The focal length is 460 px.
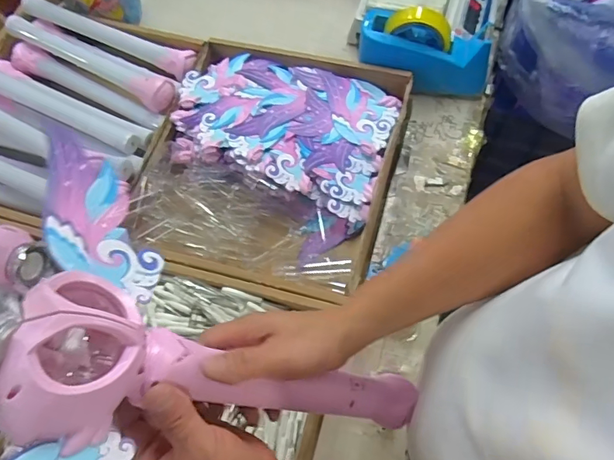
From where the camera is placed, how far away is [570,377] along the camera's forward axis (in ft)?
0.750

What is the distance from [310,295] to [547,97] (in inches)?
22.26

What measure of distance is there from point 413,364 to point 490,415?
0.994 ft

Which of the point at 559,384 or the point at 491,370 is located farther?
the point at 491,370

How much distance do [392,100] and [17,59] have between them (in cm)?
62.7

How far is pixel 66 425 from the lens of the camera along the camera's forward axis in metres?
0.260

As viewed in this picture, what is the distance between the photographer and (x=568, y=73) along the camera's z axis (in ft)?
2.399

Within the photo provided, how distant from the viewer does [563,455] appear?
0.219m

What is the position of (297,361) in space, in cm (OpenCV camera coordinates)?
(-0.7, 9.3, 32.3)

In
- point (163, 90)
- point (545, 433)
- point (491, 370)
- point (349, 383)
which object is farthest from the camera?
point (163, 90)

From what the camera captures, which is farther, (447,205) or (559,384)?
(447,205)

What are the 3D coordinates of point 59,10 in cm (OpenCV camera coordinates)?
(-41.1, -36.7, 77.7)

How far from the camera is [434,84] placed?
28.40 inches

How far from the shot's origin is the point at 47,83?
0.779 meters

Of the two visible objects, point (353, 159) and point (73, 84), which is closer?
point (353, 159)

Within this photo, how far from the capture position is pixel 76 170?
37.3 cm

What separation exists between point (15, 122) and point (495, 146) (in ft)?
3.052

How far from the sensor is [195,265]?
23.54 inches

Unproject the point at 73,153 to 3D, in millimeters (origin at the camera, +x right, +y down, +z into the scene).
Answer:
(-188, -62, 377)

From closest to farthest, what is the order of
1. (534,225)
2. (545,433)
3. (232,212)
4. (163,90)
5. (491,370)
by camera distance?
1. (545,433)
2. (491,370)
3. (534,225)
4. (232,212)
5. (163,90)

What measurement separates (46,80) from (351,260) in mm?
601

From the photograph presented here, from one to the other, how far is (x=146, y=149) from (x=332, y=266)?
34.7 cm

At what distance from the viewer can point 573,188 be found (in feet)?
1.086
